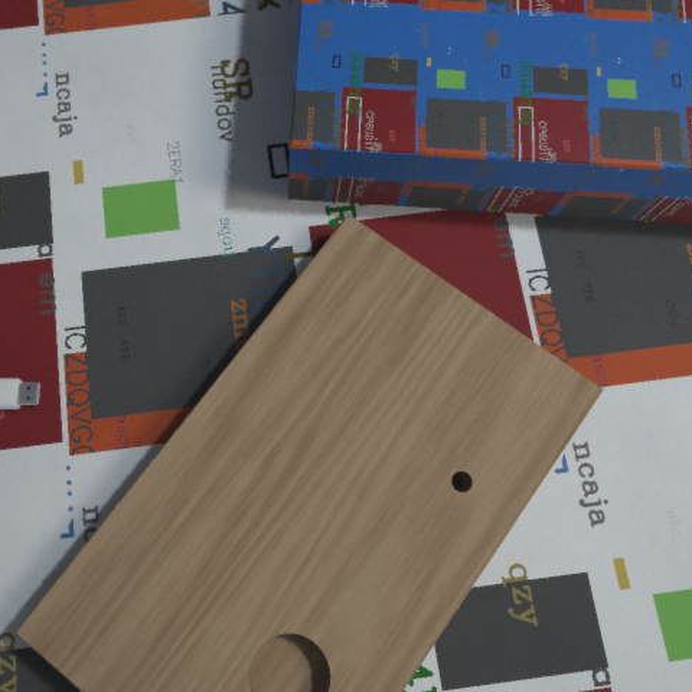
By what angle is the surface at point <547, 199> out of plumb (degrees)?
0
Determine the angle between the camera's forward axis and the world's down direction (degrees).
15
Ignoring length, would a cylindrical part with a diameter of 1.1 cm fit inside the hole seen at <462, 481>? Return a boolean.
False
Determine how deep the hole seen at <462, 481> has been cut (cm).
1.4
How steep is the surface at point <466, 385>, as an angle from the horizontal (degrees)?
0
